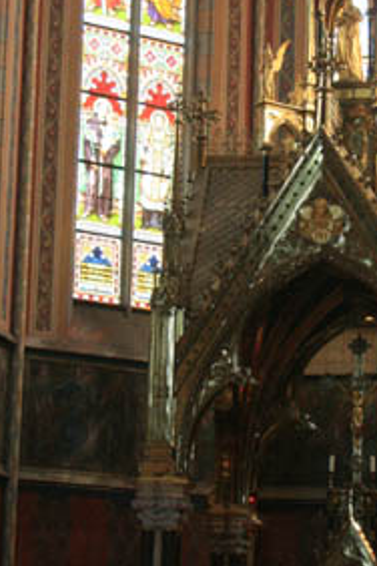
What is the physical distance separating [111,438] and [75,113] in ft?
12.9

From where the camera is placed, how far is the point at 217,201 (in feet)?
69.1

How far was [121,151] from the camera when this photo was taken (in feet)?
77.5

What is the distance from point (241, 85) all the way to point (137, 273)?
2.79 meters

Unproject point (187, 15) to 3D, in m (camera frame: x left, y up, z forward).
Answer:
(0.01, 3.40, 24.33)

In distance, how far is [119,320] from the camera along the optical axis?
23.1 metres

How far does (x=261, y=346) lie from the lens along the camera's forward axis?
20.9 meters

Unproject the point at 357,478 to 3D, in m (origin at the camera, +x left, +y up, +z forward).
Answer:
(-1.82, -2.10, 20.56)

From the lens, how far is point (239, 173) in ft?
69.9

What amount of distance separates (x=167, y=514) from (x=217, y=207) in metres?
3.55

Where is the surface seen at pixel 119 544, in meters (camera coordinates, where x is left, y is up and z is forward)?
(0.80, -3.03, 22.23)

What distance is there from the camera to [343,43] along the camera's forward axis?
21.5m

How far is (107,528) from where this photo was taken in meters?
22.2

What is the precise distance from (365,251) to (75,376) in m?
4.57

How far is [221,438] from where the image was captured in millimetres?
21229

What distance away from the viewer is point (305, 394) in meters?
22.9

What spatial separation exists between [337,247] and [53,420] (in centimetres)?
460

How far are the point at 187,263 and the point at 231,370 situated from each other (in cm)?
143
